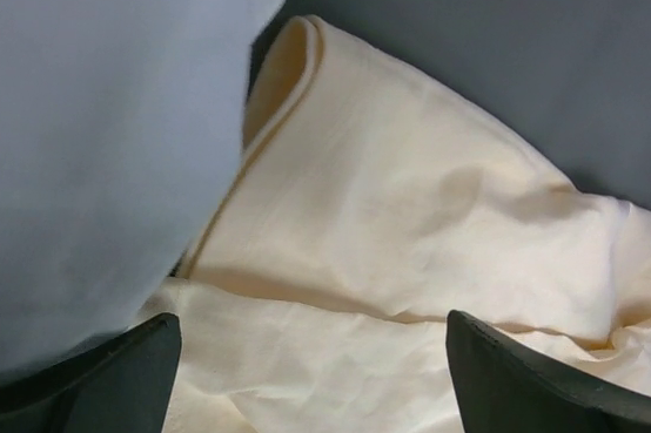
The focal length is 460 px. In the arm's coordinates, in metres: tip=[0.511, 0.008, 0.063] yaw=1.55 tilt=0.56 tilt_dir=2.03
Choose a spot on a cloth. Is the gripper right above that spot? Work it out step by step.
Cloth: pixel (387, 208)
Spot straight below the gripper: (272, 275)
Gap right in the picture ≈ 0.051 m
Gap up in the picture ≈ 0.015 m
Picture right, in the arm's axes = (cos(yaw), sin(yaw)) = (cos(1.55), sin(1.55)) = (0.021, 1.000)
Picture up, in the arm's axes = (-sin(yaw), cos(yaw)) = (-1.000, 0.021)
Move = gap right × picture right + gap up × picture up = 0.051 × (0.021, 1.000) + 0.015 × (-1.000, 0.021) = (-0.014, 0.051) m
Goal = tip + move = (0.511, 0.008) + (-0.014, 0.051) = (0.497, 0.059) m
Distance to move = √((-0.014)² + 0.051²) = 0.053 m
Lined up (within 0.02 m)? 0.053 ≥ 0.02, so no
